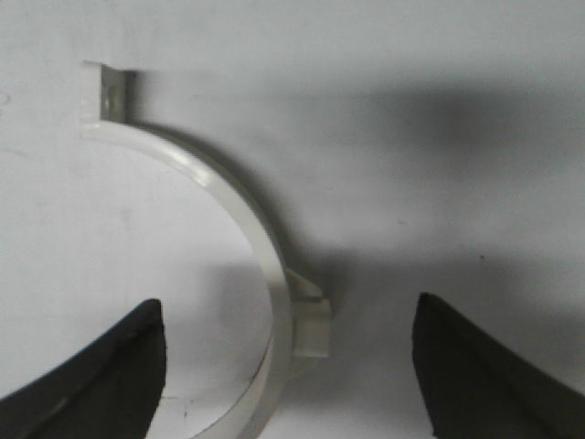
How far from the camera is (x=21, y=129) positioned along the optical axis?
14.0 cm

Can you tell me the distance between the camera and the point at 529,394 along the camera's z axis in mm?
71

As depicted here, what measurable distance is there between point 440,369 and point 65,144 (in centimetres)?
12.4

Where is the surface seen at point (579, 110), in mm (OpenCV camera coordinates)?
(95, -32, 149)

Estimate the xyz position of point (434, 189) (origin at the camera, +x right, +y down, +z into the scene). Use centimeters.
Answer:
(4.8, -0.6, 14.9)

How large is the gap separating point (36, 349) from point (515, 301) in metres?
0.16

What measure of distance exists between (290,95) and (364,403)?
0.352 feet

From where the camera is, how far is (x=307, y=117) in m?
0.14

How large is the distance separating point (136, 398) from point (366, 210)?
8.8 cm

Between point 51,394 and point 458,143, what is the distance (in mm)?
130

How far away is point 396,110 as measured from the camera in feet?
0.48

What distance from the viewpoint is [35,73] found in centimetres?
13.8

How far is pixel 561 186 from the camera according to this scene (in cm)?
15.1

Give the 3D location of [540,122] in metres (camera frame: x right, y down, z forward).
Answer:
(0.082, -0.028, 0.148)

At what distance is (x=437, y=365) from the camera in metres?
0.10

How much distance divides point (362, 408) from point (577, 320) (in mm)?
80

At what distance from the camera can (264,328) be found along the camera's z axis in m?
0.15

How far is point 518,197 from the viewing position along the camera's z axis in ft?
0.49
